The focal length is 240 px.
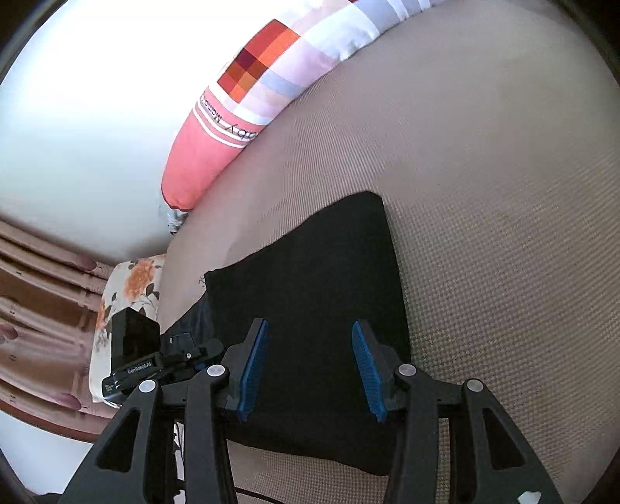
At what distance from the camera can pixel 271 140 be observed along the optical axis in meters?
0.377

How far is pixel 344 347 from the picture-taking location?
6.22 inches

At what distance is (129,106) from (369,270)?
0.651 meters

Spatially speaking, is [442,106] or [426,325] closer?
[426,325]

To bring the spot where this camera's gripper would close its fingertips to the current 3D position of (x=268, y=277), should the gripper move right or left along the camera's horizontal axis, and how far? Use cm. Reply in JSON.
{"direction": "left", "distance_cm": 4.1}

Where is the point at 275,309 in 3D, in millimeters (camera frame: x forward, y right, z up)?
(218, -30, -43)

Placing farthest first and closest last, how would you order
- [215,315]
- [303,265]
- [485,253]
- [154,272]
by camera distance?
[154,272] > [215,315] > [303,265] > [485,253]

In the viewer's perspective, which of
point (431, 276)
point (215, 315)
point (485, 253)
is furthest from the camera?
point (215, 315)

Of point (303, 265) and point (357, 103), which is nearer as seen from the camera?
point (303, 265)

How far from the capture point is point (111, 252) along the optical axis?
2.940 ft

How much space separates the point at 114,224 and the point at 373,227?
102.0 centimetres

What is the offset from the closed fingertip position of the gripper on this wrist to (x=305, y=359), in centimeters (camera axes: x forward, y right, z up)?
(4.8, -0.3, -3.9)

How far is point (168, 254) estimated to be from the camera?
730mm

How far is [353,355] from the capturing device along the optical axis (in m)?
0.152

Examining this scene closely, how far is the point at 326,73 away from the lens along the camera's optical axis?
1.050 feet

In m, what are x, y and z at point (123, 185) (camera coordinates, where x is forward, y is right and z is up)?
(0.585, -0.605, 0.256)

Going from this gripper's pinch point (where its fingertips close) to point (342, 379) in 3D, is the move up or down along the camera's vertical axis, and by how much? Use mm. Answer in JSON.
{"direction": "down", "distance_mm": 44}

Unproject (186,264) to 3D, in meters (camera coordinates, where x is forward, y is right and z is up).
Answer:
(0.512, -0.283, -0.004)

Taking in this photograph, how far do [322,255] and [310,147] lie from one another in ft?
0.536

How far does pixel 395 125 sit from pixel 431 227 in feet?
0.384

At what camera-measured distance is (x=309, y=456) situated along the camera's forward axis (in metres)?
0.148

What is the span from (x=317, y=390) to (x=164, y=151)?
66.7 cm

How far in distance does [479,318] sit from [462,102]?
0.177 metres

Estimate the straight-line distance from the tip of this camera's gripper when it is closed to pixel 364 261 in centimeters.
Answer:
6.7

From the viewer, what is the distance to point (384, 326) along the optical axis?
0.145 metres

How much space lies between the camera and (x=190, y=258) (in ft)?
1.645

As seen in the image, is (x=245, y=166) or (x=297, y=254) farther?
(x=245, y=166)
